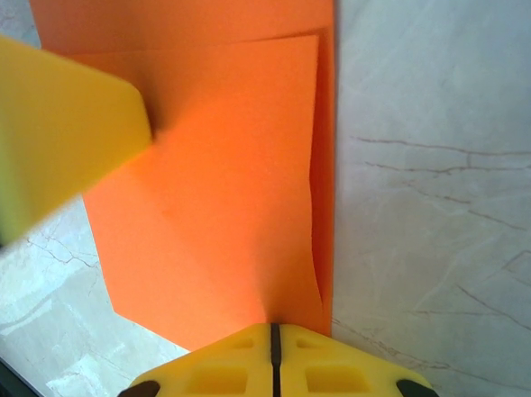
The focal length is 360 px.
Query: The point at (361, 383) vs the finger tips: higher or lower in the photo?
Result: Lower.
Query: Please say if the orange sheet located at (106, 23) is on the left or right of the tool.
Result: Left.
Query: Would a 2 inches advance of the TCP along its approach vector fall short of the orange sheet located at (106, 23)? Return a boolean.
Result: False
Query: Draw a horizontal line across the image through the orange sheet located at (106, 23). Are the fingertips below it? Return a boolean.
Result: True.
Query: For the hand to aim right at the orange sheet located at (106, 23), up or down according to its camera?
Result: Up.
